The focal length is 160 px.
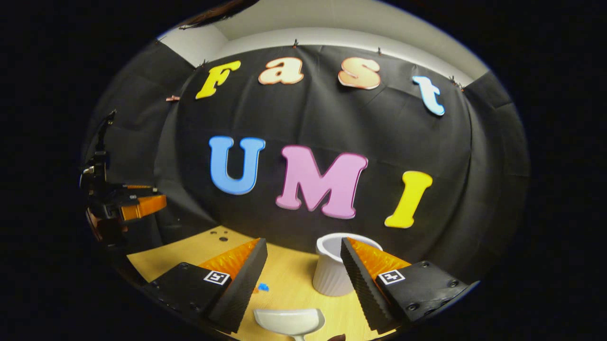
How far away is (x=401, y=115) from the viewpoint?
1.619 feet

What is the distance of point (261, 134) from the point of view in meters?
0.62

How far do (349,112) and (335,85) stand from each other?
0.15m

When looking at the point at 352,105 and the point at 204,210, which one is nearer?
the point at 352,105

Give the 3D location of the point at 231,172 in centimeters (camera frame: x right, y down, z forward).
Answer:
(-35.3, -1.2, 67.6)

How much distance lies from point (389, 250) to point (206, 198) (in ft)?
3.49

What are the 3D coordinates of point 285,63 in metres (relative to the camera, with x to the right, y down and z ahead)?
(-0.088, -0.591, 0.529)

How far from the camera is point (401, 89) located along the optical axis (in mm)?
471

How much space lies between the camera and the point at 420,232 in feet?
1.85

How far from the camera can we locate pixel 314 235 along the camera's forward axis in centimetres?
71.0

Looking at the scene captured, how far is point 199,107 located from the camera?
60.3 centimetres

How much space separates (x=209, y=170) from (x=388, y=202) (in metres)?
0.89

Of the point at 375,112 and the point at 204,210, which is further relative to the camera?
the point at 204,210

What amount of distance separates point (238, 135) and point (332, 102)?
0.44 m

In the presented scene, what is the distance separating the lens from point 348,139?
0.56 metres

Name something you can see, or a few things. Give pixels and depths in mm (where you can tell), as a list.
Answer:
- bin (330,277): 388 mm
- desktop (189,251): 481 mm
- white dustpan (289,321)

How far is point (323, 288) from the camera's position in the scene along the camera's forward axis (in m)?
0.41
